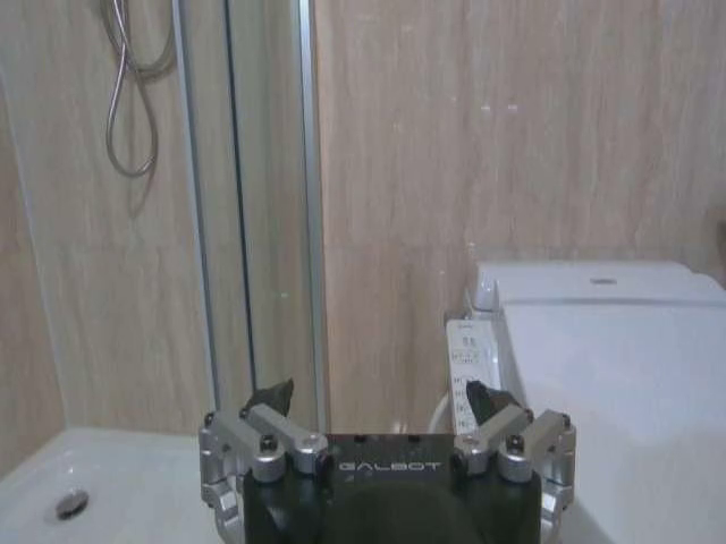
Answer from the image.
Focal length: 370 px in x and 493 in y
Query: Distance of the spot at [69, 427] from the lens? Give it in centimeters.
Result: ~118.9 cm
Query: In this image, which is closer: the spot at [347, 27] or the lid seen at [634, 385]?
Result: the lid seen at [634, 385]
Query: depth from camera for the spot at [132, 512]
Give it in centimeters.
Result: ~96.8 cm
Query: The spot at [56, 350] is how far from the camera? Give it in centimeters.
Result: ~115.2 cm
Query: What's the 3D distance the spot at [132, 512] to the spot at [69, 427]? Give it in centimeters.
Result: ~42.3 cm
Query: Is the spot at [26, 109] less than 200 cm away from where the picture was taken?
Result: yep
